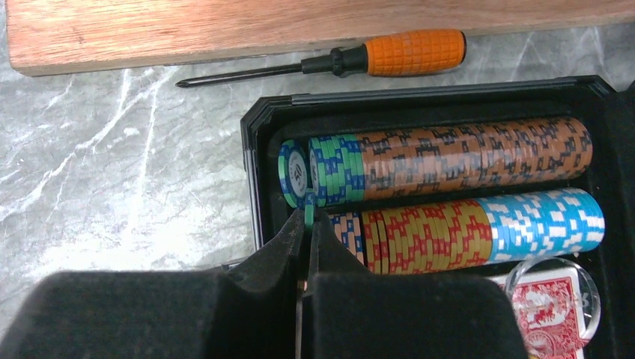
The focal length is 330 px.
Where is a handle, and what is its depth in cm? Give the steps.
Position in the image: (415, 52)
Edge pixels: (367, 58), (465, 46)
Apparent size = √((465 − 367)² + (58 − 46)²) = 99 px
True size ≈ 6.2 cm
Depth = focal length × true size ÷ apparent size = 330 × 6.2 ÷ 99 = 20.7 cm
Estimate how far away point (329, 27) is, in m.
0.211
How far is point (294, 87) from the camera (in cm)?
21.8
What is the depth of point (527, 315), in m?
0.196
